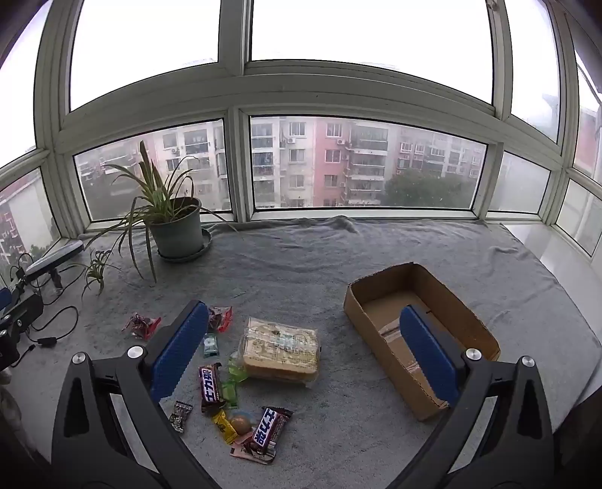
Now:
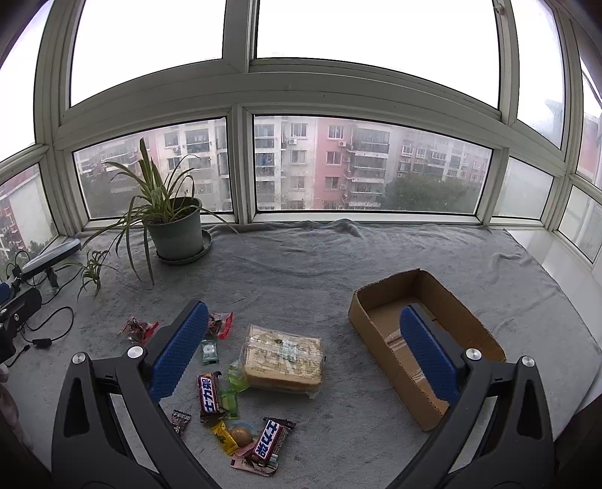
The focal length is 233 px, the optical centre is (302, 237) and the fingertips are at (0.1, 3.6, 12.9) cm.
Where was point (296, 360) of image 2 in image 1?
[292, 350]
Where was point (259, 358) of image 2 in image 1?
[257, 348]
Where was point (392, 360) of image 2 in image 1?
[386, 351]
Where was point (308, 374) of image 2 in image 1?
[304, 364]
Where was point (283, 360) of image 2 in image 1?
[280, 350]
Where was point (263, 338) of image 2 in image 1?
[261, 329]
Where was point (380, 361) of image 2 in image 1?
[375, 352]
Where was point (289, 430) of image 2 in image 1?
[287, 418]
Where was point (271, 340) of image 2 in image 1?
[268, 331]
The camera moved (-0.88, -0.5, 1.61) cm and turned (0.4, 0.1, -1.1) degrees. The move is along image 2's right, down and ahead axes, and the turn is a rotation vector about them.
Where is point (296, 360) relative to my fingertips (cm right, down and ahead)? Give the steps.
Match in image 1: (292, 350)
Lens distortion: too large to triangulate
Depth by eye ~ 27.6 cm
Right of the camera ~ -0.8 cm
Down from the camera ~ 16.2 cm
From the fingertips = (right, down, depth) - fingertips = (-0.8, 16.2, 27.6) - (0.1, 3.6, 12.9) = (-0.9, 12.6, 14.7) cm
Would the fingertips close on that exact spot? no
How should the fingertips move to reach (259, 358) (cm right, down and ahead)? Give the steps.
Match in image 1: (257, 348)
Lens distortion: too large to triangulate
Depth by eye ~ 26.3 cm
Right of the camera ~ -5.4 cm
Down from the camera ~ 15.4 cm
From the fingertips = (right, down, depth) - fingertips = (-5.4, 15.4, 26.3) - (0.1, 3.6, 12.9) = (-5.5, 11.8, 13.4) cm
Would the fingertips close on that exact spot? no
